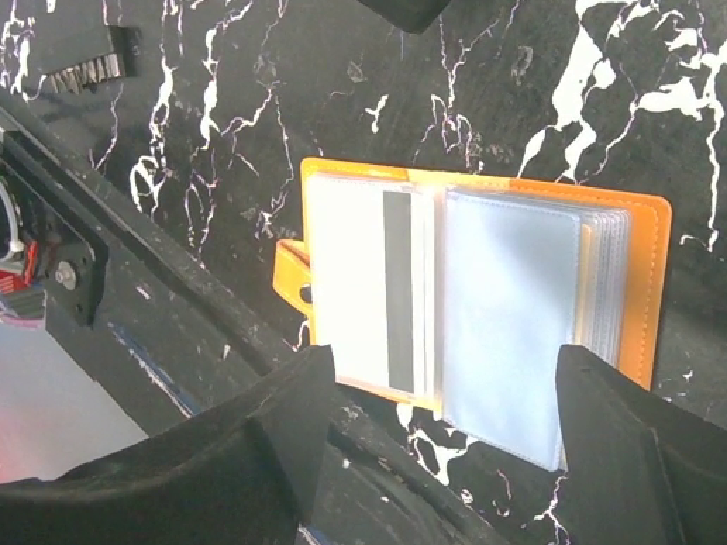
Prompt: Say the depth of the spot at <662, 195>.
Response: 18.2 centimeters.

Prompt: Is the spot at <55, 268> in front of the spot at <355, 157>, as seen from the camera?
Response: No.

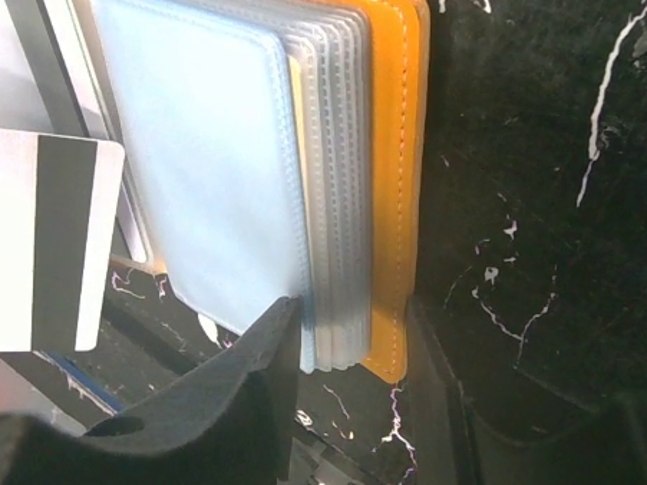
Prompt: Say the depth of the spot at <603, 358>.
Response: 12.8 centimeters.

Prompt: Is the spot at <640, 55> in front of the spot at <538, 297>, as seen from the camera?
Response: Yes.

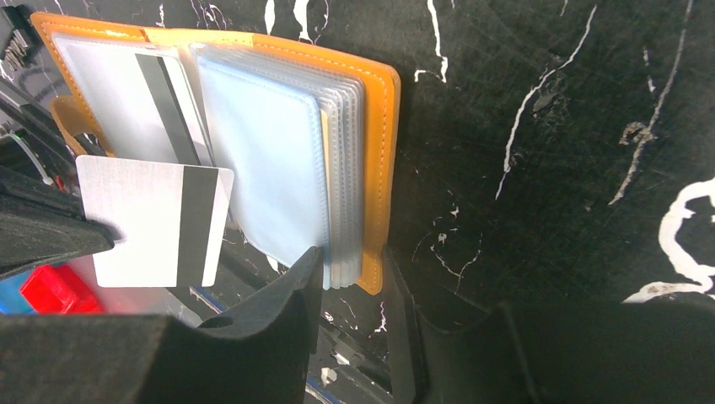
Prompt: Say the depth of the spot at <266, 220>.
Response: 16.1 centimeters.

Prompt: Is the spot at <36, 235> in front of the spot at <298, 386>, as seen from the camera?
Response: No.

